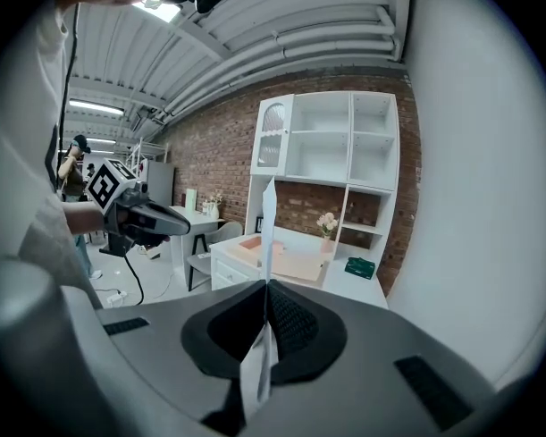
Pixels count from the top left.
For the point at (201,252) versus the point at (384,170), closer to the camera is the point at (384,170).
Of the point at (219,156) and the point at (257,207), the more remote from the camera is the point at (219,156).
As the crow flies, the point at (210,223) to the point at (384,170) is 5.6 ft.
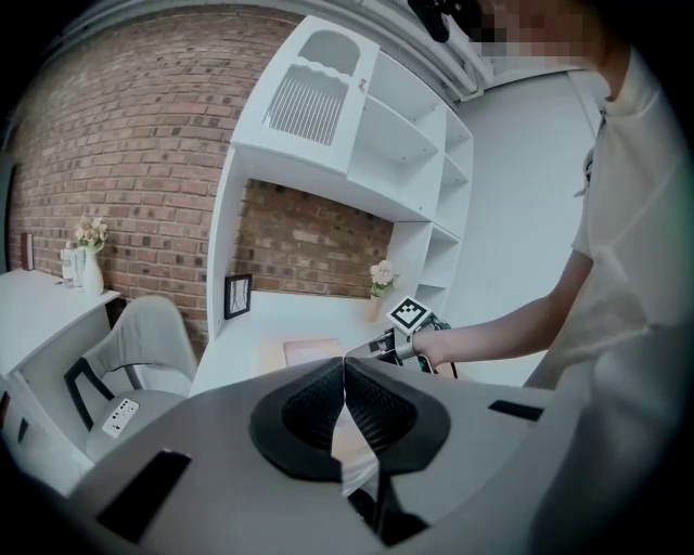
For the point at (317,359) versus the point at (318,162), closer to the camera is the point at (318,162).
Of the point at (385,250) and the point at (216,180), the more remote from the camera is the point at (385,250).
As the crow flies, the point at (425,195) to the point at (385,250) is 1.3 ft.
